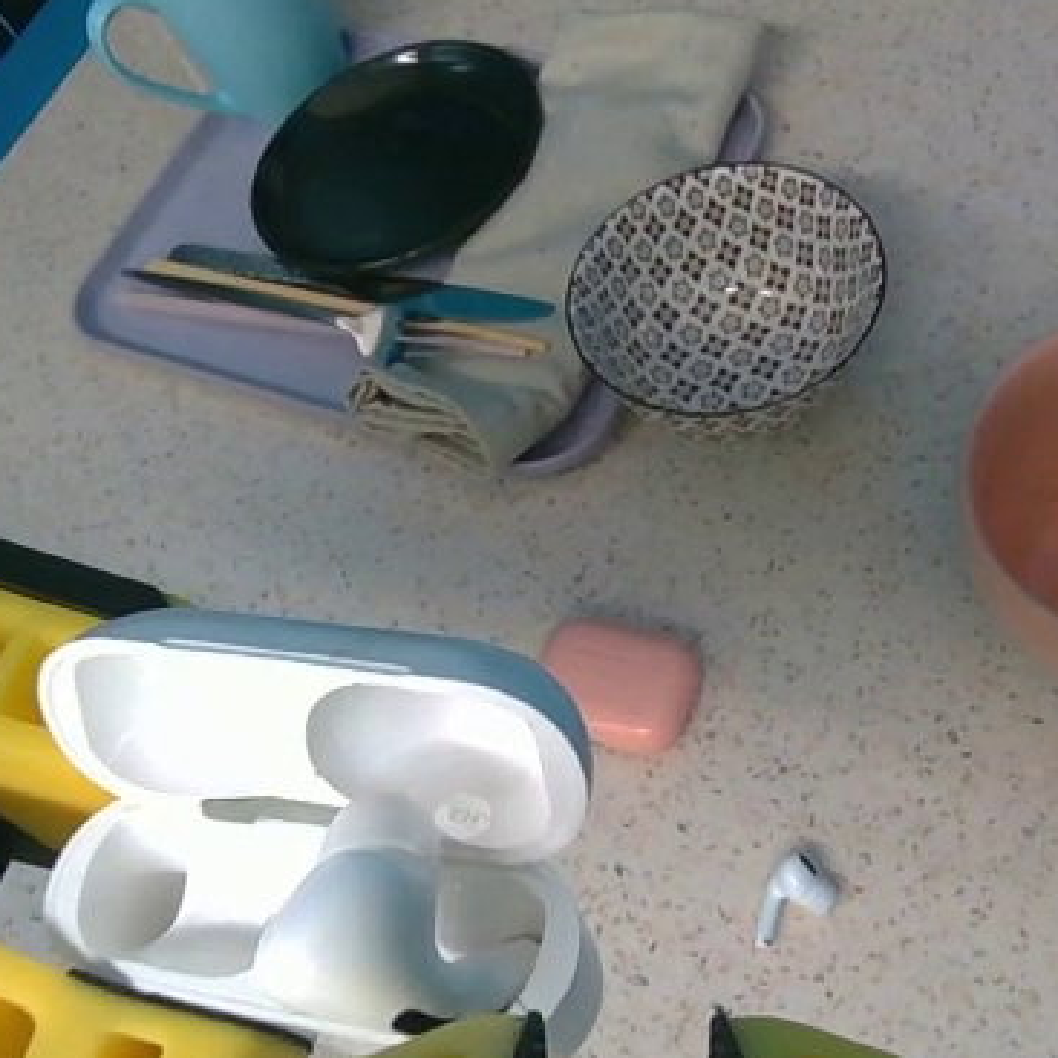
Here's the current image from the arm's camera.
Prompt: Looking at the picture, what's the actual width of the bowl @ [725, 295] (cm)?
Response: Roughly 10.5 centimetres.

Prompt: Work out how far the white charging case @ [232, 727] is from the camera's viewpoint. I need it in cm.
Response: Roughly 11.8 centimetres.

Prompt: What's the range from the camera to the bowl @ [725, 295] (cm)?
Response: Roughly 46.4 centimetres.

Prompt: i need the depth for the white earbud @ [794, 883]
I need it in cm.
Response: Roughly 36.8 centimetres.

